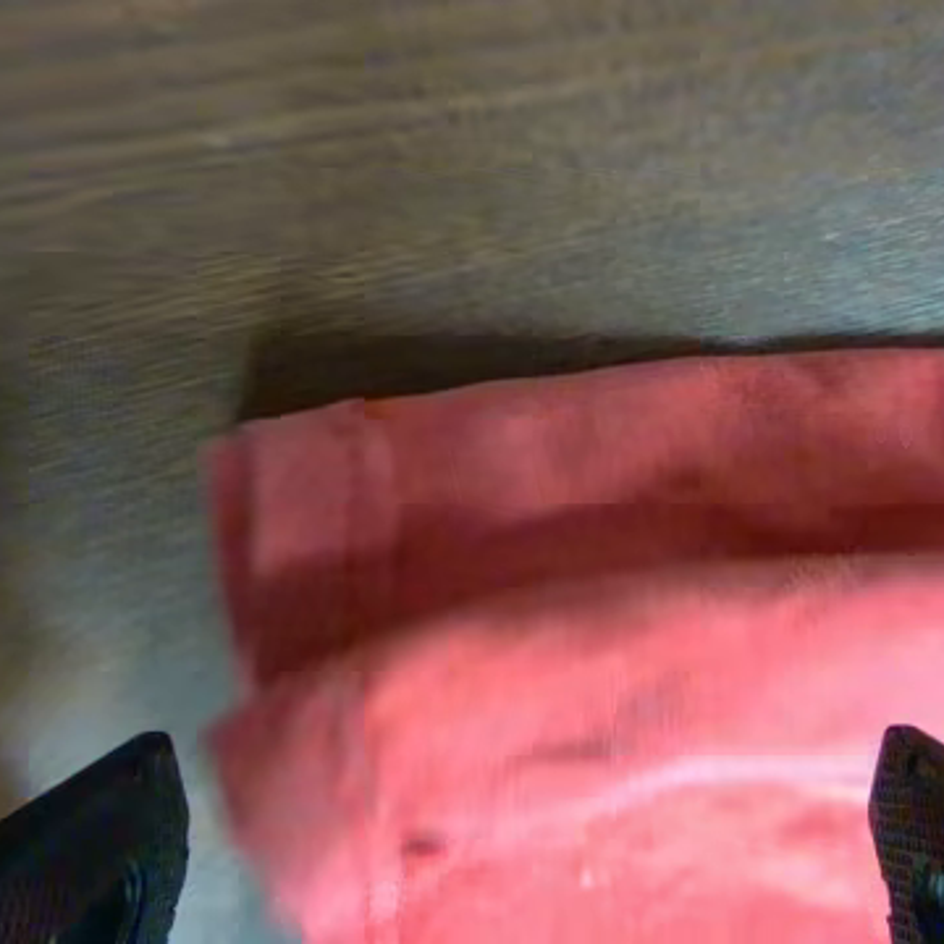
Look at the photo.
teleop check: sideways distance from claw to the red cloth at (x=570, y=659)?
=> 0.7 cm right
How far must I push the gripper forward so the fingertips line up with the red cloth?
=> 3.9 cm
